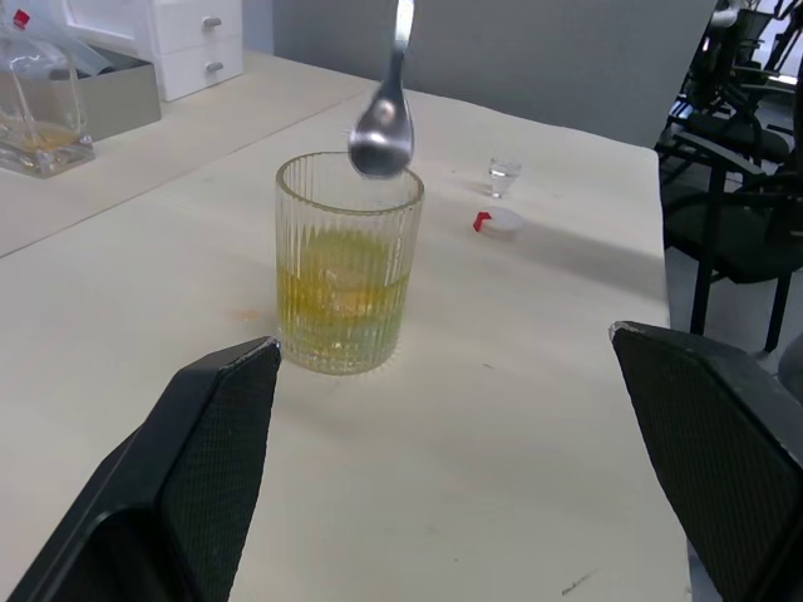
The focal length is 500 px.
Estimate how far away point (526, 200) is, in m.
0.47
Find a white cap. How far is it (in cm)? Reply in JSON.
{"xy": [497, 222], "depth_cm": 40.9}
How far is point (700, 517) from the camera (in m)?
0.07
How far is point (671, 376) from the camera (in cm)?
8.0
